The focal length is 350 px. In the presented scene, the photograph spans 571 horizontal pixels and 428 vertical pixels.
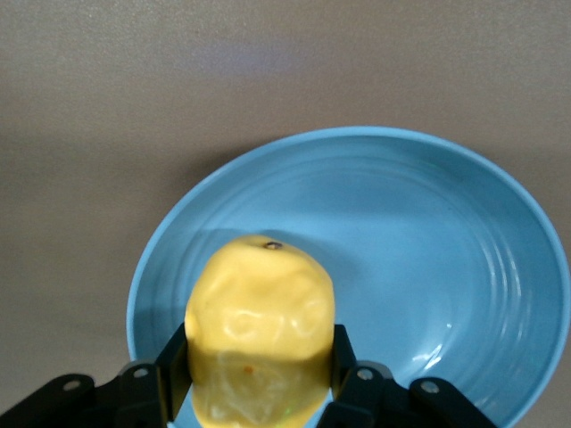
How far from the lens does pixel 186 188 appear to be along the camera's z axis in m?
0.155

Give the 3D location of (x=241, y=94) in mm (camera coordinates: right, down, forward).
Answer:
(-19, -50, 142)

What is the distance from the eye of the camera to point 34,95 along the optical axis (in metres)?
0.141

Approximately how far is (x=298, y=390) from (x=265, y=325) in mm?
27

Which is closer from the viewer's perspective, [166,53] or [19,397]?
[166,53]

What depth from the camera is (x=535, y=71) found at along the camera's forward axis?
13.9cm

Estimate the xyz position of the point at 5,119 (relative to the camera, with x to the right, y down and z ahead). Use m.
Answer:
(-0.119, -0.041, 0.144)

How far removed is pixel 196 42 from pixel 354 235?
0.345ft

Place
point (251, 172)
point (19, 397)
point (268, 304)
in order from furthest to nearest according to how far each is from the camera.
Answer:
1. point (19, 397)
2. point (251, 172)
3. point (268, 304)

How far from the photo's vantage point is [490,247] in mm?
157

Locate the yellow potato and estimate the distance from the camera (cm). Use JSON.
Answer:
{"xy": [260, 320], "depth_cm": 12.0}

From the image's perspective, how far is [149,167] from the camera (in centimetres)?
15.1

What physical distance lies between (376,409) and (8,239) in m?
0.175

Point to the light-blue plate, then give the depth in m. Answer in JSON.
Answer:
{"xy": [429, 250], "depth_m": 0.161}

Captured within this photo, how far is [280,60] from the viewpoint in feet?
0.451

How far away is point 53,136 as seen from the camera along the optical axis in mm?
147

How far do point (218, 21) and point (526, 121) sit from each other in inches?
5.28

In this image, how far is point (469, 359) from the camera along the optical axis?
0.575ft

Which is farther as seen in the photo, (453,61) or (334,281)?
(334,281)
